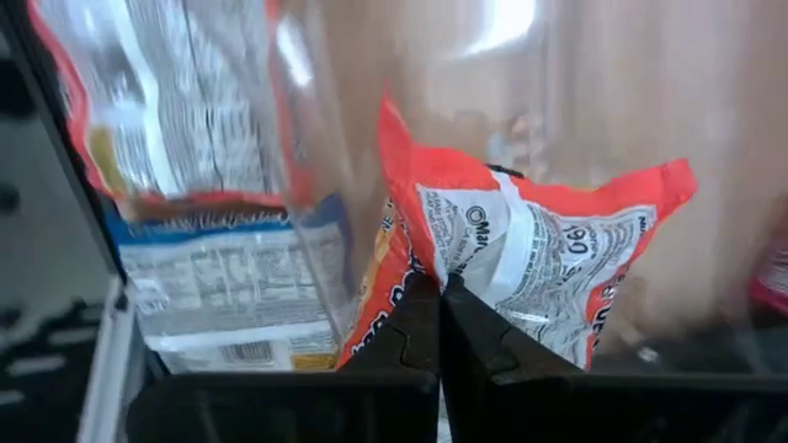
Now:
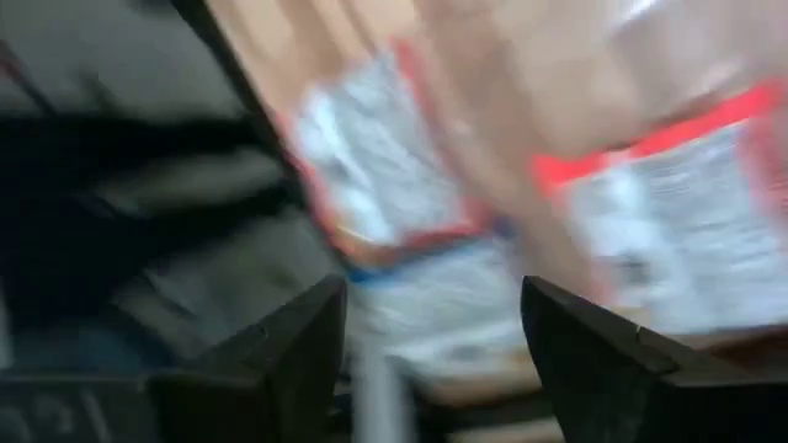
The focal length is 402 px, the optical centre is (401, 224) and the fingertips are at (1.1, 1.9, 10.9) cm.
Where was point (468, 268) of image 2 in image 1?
[271, 251]
